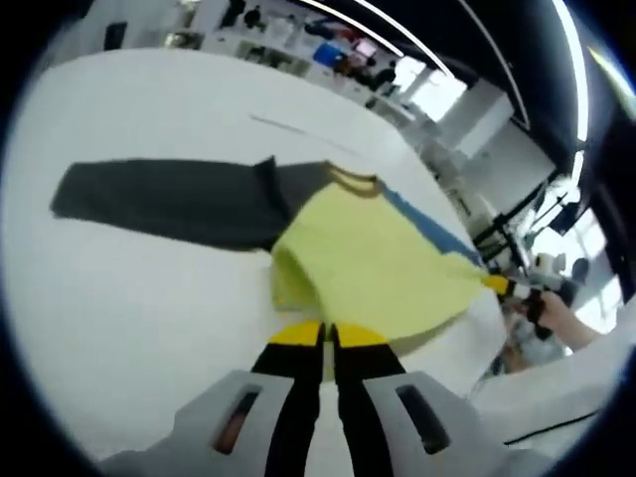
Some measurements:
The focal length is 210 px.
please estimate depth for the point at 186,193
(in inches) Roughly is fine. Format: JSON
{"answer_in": 8}

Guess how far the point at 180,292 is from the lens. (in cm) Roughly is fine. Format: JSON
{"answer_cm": 14}

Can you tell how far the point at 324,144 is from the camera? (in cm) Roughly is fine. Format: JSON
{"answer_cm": 44}

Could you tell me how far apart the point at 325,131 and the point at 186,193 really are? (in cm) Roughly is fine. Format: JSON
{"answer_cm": 39}

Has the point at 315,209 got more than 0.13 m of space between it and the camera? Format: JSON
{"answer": true}

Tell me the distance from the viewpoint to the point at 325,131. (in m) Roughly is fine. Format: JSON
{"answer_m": 0.49}

